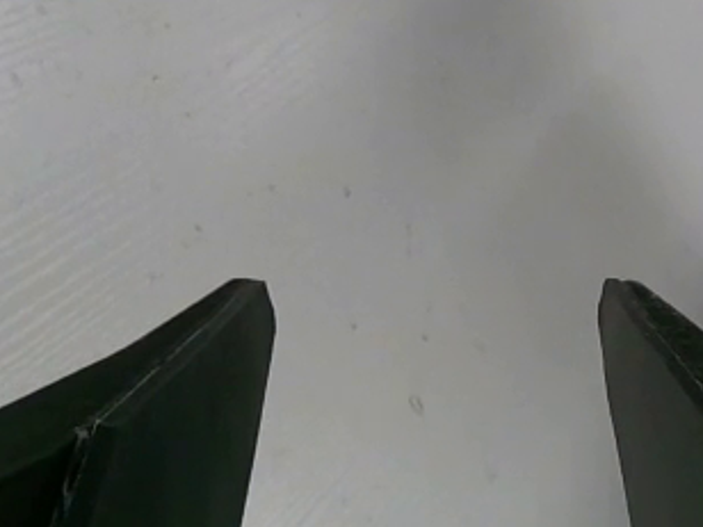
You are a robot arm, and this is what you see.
### At what distance from the camera does the spot at pixel (373,23) appear, in millimeters? Digits only.
374

### what is distance of the spot at pixel (92,26) to the camera
Answer in millimeters. Digits only.
284

### Distance from the spot at pixel (373,23) to the spot at pixel (217,427), in millimeters? Digits only.
281

### Depth to the spot at pixel (55,509), please. Answer in millimeters. Digits only.
78

### Range to the spot at pixel (628,153), in millimeters? Digits only.
497

### What distance is the spot at pixel (637,341) from the camera at, in millimeters? Digits only.
112

